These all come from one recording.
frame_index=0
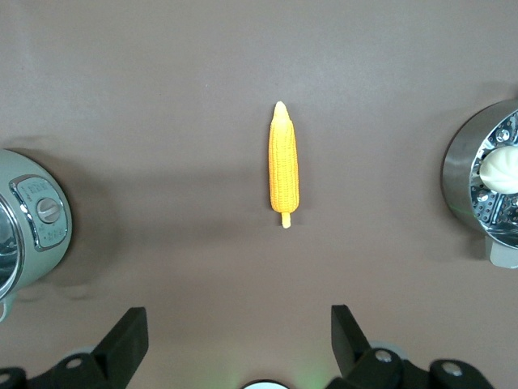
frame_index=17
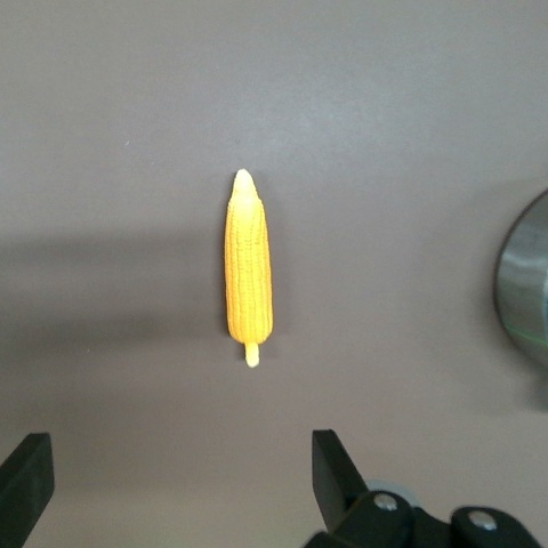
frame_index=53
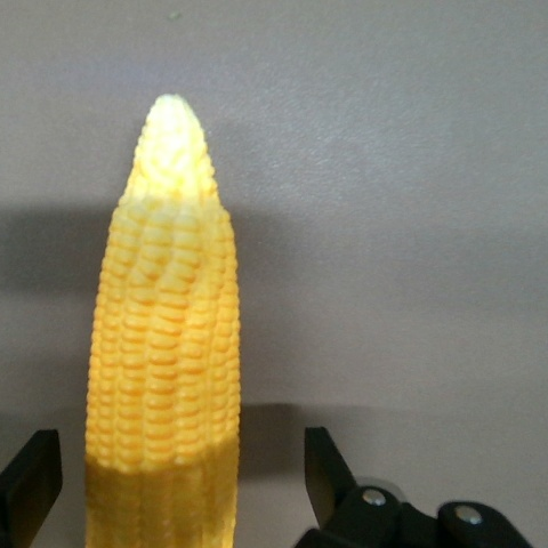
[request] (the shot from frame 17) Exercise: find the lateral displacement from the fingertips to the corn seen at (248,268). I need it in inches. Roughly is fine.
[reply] right by 2
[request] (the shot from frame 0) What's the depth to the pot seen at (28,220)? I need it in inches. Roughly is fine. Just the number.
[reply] 18
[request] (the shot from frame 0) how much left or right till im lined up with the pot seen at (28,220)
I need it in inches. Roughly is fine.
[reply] left by 13
